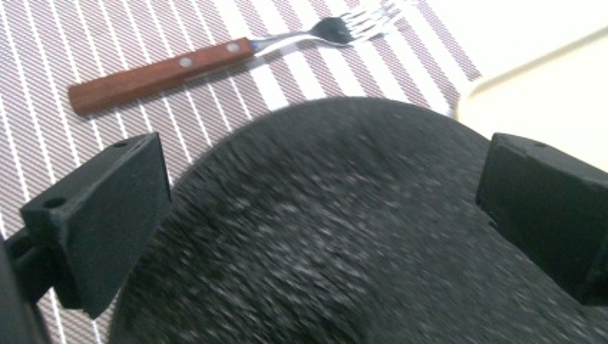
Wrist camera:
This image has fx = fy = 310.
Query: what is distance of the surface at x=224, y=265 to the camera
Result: 5.3 in, roughly.
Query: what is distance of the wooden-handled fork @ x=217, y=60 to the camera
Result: 6.6 in, roughly.
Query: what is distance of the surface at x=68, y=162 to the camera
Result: 6.0 in, roughly.
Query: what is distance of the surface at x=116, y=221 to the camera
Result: 2.6 in, roughly.
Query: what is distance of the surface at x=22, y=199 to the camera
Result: 5.7 in, roughly.
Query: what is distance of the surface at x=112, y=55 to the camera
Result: 6.8 in, roughly.
